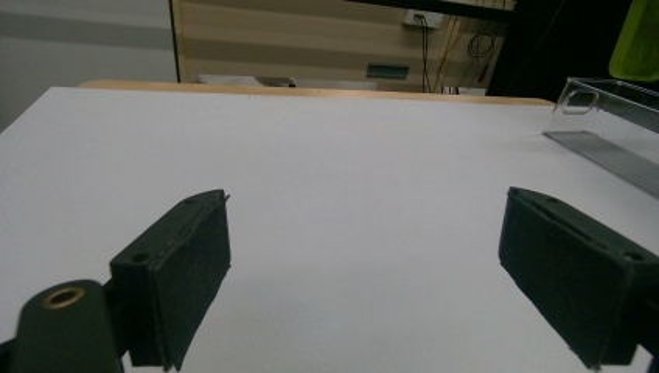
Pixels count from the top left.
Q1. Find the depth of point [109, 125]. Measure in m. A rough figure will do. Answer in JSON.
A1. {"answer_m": 0.30}

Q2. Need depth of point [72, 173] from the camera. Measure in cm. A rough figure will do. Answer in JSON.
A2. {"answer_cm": 24}

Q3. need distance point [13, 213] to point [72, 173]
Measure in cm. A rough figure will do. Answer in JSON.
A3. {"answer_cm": 5}

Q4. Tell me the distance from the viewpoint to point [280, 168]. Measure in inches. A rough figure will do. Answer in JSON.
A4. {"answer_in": 11}

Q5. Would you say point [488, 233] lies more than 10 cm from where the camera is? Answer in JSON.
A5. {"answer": true}

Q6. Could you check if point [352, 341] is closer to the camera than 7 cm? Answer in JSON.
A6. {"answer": false}

